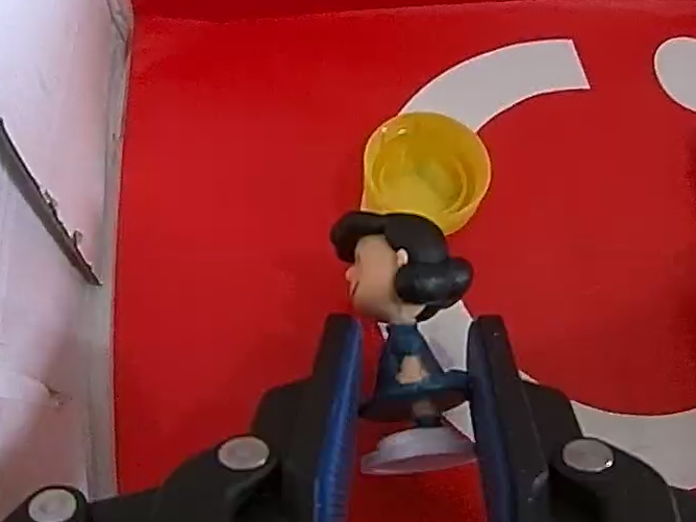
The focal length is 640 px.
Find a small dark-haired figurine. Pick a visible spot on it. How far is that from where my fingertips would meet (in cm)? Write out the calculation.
Where the fingertips would meet: at (413, 339), depth: about 13.1 cm
Small dark-haired figurine: at (403, 275), depth: about 11.7 cm
Forward = object depth - fingertip depth = 11.7 - 13.1 = -1.4 cm
Right of the fingertips: about -0.2 cm
Down from the fingertips: about -1.6 cm
Total distance = sqrt(forward^2 + right^2 + down^2) = sqrt((-1.4)^2 + (-0.2)^2 + (-1.6)^2) = 2.1 cm
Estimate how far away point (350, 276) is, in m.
0.124
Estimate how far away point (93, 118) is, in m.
0.147
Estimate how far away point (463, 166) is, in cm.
15.5
